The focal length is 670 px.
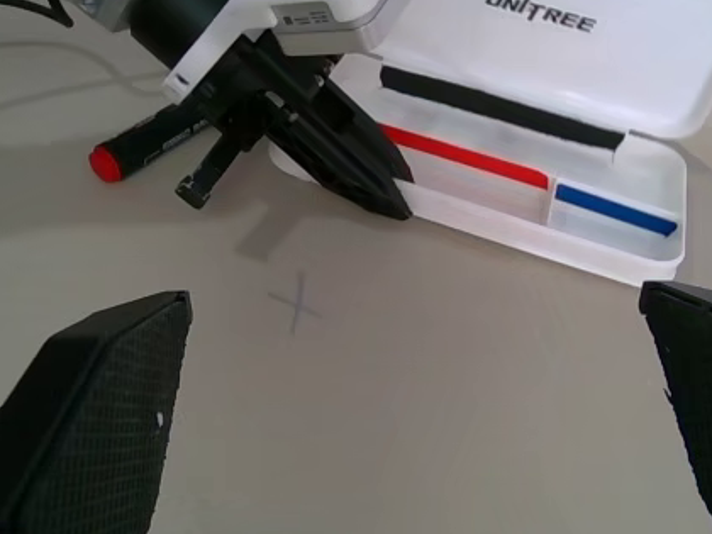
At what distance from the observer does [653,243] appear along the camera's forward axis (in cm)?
31.3

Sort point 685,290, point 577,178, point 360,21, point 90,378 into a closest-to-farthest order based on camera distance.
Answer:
1. point 90,378
2. point 685,290
3. point 360,21
4. point 577,178

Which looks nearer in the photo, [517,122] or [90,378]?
[90,378]

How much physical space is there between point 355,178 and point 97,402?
22.6 centimetres

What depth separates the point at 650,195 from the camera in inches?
12.92

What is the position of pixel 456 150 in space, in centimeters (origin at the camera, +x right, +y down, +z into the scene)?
(5.1, -5.9, 33.4)

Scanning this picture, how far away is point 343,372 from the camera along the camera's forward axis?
257 mm

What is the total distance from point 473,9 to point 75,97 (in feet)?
0.662

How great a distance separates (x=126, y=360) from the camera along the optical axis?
79mm

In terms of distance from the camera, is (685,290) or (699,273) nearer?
(685,290)

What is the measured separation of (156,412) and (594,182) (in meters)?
0.288

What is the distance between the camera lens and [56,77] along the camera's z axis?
13.51 inches

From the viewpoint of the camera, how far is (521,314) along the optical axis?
0.280m

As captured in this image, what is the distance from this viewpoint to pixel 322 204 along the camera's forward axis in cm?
30.9

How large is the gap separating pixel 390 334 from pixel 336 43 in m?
0.114

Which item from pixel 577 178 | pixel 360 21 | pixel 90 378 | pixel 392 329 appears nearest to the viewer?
pixel 90 378

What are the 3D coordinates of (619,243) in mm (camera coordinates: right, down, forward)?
(124, -11, 311)

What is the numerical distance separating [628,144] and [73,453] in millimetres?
341

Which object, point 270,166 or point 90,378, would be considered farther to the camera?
point 270,166

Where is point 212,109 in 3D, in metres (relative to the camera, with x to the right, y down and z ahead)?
(-0.055, -0.061, 0.257)

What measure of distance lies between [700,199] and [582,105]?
7.7cm

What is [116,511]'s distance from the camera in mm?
75

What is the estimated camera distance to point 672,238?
31.4cm
